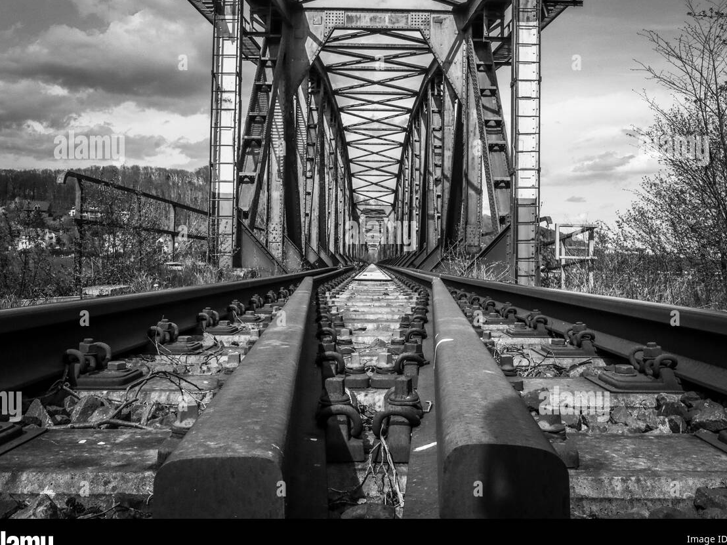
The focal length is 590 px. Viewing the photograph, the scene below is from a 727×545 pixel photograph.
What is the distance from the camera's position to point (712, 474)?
4.82 feet

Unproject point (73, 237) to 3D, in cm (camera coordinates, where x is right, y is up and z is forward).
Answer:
(-366, 44, 758)

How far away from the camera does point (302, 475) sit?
1494 mm

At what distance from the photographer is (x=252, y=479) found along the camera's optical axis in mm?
1032

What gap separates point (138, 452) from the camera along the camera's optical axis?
5.57ft

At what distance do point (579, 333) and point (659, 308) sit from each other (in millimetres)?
492

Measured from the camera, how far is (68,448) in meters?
1.76

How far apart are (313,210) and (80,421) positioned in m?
20.6

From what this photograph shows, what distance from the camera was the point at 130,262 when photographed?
26.4ft

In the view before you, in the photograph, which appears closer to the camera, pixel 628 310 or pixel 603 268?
pixel 628 310

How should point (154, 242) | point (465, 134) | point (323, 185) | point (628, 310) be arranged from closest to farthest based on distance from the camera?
point (628, 310)
point (154, 242)
point (465, 134)
point (323, 185)

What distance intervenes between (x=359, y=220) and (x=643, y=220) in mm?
61520

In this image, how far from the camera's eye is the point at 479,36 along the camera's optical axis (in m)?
15.1

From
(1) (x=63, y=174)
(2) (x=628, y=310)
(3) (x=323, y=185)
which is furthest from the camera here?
(3) (x=323, y=185)

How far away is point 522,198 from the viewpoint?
1003 cm

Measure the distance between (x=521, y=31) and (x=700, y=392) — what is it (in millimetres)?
9137

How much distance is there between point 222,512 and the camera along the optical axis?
1.02 m

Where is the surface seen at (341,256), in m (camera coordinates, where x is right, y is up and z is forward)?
(-1.35, 0.98, 36.79)

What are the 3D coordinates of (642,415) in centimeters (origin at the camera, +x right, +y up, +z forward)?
(98, -50, 206)

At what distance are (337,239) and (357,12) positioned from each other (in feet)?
66.5

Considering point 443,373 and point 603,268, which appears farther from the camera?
point 603,268

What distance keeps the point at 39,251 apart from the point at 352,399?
6552 millimetres

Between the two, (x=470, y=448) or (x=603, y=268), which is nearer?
(x=470, y=448)
